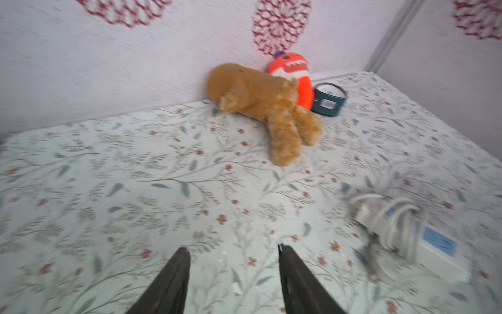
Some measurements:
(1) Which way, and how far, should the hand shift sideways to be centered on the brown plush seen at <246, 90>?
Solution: 1.6 cm to the right, approximately.
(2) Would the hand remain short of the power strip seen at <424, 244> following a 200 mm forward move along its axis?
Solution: No
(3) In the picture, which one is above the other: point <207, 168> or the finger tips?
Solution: Point <207, 168> appears above the finger tips in the picture.
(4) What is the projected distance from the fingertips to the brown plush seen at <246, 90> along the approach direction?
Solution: Roughly 33.5 cm ahead of the tips.
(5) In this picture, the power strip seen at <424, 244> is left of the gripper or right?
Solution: My answer: right.
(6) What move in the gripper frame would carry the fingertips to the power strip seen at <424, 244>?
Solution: Move the gripper 26.5 cm to the right, 13.2 cm down and 10.7 cm forward.
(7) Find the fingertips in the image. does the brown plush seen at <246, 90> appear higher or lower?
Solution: The brown plush seen at <246, 90> is higher in the image.
